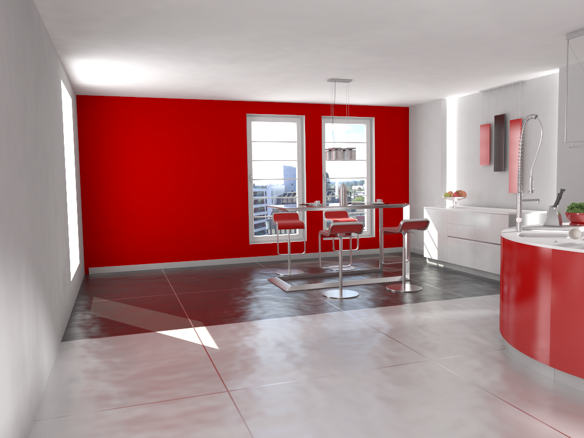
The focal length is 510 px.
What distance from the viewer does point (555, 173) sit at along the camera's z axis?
6.34 meters

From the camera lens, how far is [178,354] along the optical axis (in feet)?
12.8

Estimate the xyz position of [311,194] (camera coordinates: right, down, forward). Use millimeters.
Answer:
(332, -409, 8539)

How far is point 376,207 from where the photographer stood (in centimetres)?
641

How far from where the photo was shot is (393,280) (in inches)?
257

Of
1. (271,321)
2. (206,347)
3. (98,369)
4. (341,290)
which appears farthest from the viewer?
(341,290)

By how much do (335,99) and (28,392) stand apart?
6.41m

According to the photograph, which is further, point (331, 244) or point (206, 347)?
point (331, 244)

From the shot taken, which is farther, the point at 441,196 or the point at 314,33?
the point at 441,196

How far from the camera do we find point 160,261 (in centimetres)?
779

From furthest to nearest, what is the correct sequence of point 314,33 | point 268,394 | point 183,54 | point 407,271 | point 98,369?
point 407,271 > point 183,54 > point 314,33 > point 98,369 > point 268,394

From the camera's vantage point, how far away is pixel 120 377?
3.44 meters

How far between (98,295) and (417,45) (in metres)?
4.50

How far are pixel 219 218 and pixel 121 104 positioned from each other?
2.25 m

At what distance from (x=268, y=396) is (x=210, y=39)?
312 cm

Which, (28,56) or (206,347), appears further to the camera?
(206,347)

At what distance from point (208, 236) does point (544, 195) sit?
485 cm

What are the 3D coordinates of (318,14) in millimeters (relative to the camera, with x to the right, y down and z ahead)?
(206, -1585, 3921)

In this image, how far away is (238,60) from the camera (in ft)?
17.6

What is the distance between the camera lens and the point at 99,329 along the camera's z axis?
460 cm

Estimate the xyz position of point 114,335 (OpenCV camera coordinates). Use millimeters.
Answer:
(-1547, 1016, 4404)

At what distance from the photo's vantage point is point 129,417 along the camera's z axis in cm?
286

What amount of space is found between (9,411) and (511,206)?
656 centimetres
